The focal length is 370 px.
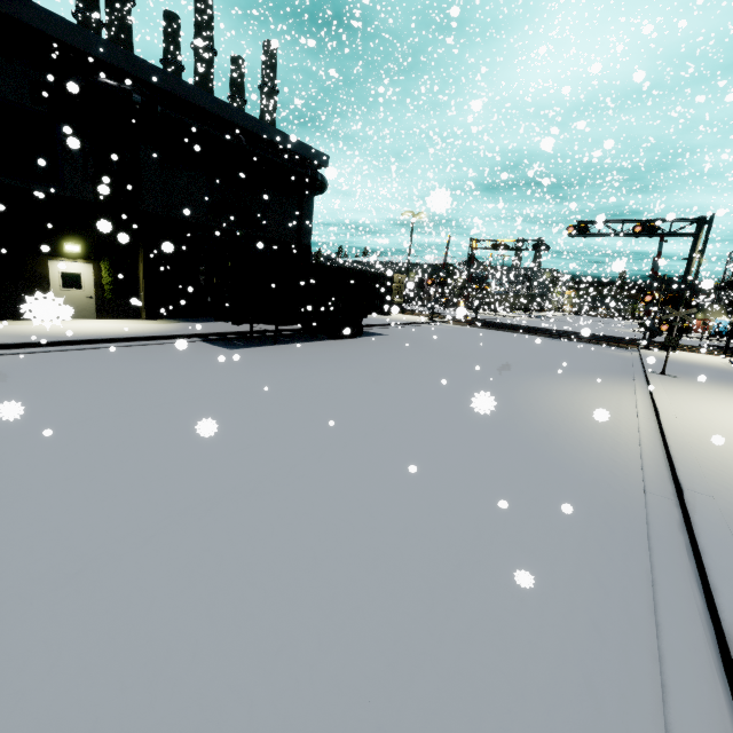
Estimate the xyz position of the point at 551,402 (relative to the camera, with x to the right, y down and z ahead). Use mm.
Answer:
(5272, 1028, 10445)

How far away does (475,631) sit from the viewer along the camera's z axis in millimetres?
3061

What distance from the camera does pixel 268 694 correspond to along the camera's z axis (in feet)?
8.02

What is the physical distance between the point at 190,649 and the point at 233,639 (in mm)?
293

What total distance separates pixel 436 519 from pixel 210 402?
5532mm

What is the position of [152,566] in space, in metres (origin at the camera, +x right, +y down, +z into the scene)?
(-1.99, 1.87, 3.42)

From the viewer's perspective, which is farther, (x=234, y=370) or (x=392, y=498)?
(x=234, y=370)

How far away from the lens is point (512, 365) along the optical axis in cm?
1575

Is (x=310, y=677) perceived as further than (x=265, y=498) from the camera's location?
No

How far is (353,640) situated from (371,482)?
242 centimetres

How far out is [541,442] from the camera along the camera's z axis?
737cm

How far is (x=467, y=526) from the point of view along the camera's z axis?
4.45 m

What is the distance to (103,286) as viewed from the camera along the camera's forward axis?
16.2 m

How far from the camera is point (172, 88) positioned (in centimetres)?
1587

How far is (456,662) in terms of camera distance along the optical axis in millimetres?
2783

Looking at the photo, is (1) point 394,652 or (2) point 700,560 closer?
(1) point 394,652

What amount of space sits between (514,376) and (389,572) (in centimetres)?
1145

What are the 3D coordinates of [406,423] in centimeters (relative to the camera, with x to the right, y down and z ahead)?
(84, 120, 775)

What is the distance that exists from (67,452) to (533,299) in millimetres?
73148

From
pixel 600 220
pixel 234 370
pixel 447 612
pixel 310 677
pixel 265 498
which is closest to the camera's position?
pixel 310 677

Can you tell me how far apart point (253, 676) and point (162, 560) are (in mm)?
1537

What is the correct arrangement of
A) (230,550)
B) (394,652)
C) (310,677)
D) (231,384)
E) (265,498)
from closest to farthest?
(310,677)
(394,652)
(230,550)
(265,498)
(231,384)

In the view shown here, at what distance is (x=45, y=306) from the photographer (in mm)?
1917
